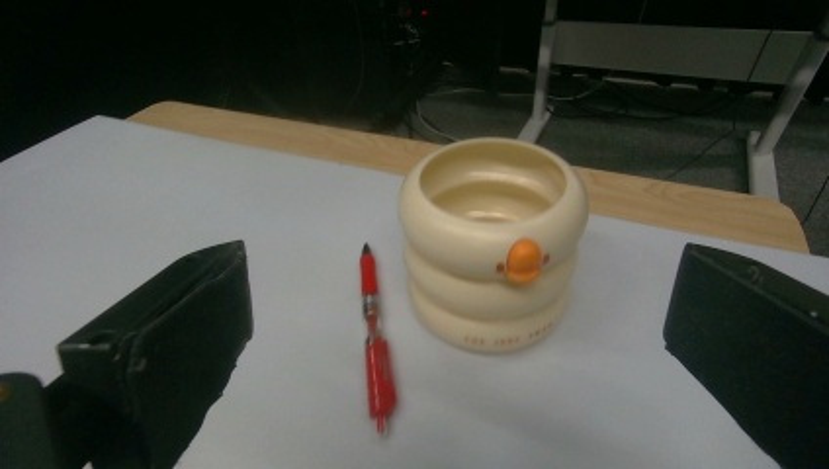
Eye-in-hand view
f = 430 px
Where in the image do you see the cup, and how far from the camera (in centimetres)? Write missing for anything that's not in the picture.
column 495, row 255, 20.2 cm

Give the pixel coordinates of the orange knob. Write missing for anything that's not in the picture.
column 524, row 258

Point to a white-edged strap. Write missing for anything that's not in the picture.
missing

